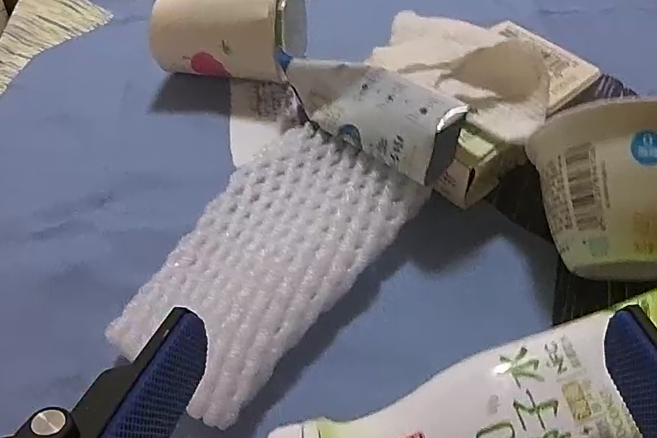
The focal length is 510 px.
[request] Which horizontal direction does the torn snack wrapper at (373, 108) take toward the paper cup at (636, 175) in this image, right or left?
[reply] right
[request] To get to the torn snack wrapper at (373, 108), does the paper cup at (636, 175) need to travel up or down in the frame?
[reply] up
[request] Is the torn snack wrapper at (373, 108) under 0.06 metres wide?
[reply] yes
